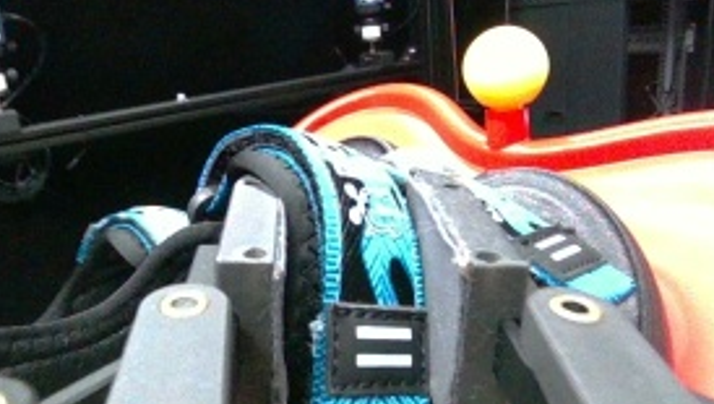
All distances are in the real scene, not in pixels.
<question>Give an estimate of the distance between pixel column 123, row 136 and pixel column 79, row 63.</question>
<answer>~16.6 centimeters</answer>
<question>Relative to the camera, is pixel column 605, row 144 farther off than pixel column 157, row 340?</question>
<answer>Yes</answer>
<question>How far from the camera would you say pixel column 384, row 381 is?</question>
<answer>~9.3 centimeters</answer>
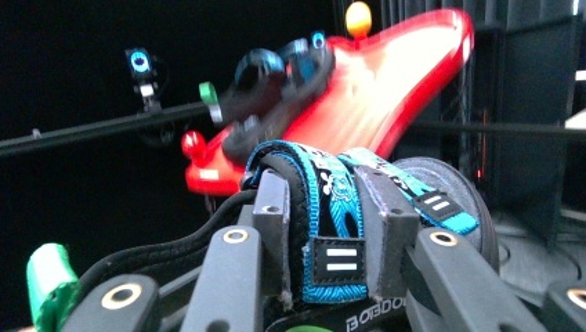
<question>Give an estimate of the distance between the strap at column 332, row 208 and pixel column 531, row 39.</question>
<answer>~195.2 centimeters</answer>
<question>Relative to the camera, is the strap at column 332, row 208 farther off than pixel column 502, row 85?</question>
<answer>No</answer>
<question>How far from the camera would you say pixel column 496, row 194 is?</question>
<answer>~190.7 centimeters</answer>
